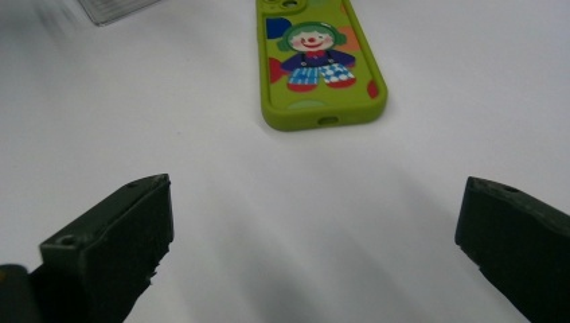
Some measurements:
Query: The spot at pixel (362, 115) is it farther from camera than the spot at pixel (43, 61)?
Result: no
Query: Which is the far one, the green phone case @ (313, 63) or the spot at pixel (541, 272)?
Result: the green phone case @ (313, 63)
Query: Which is closer to the camera if you compare the spot at pixel (282, 150) and the spot at pixel (258, 51)?
Result: the spot at pixel (282, 150)
Query: Please report the distance between the lens and the spot at pixel (326, 207).
Result: 145 millimeters
Query: Give me the range from the camera to the spot at pixel (488, 228).
Result: 79 millimeters
